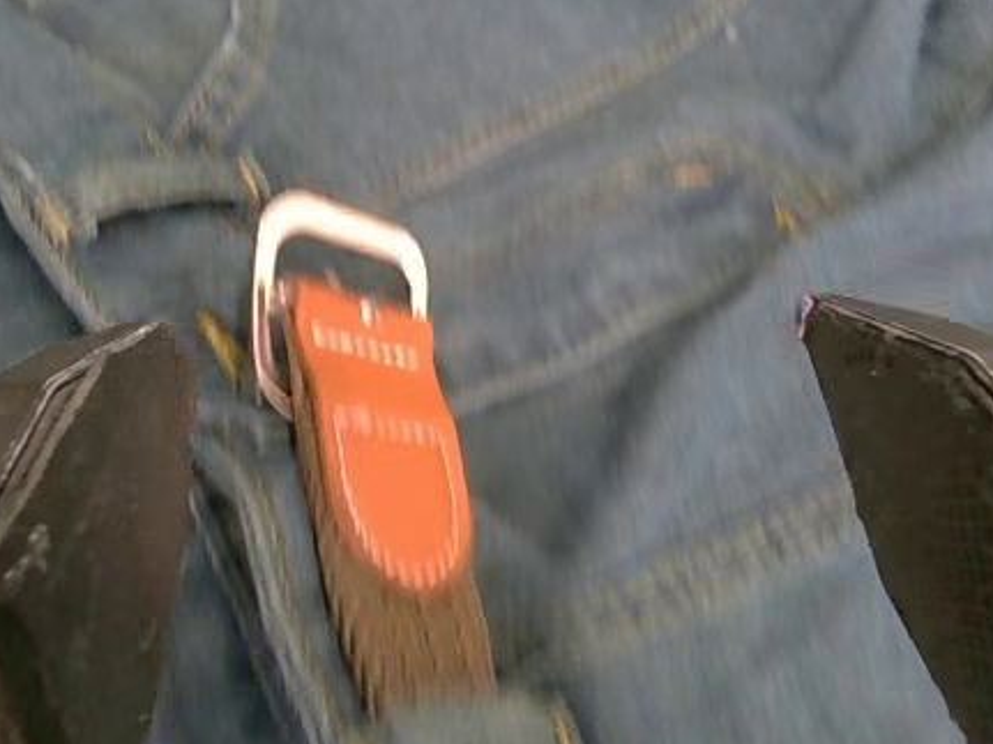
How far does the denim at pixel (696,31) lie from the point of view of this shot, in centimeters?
26.1 cm
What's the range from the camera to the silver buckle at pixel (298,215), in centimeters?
20.5 cm
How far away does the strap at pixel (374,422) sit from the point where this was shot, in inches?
6.4 in
